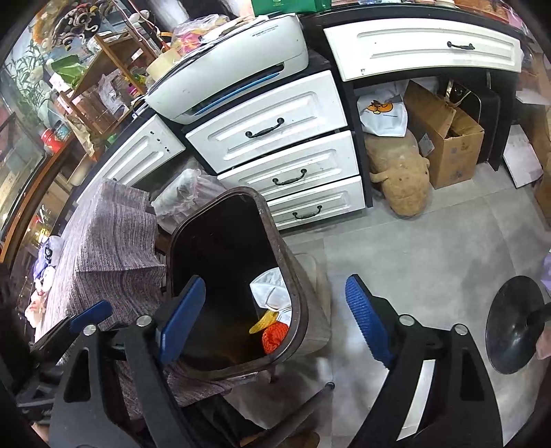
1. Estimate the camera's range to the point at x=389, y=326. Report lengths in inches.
2.7 in.
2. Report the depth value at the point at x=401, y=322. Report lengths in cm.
6.8 cm.
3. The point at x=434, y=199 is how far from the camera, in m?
0.718 m.
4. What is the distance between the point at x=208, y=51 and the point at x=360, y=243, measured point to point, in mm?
795 mm.
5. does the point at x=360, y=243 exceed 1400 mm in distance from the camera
No.
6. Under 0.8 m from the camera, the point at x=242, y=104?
Yes.
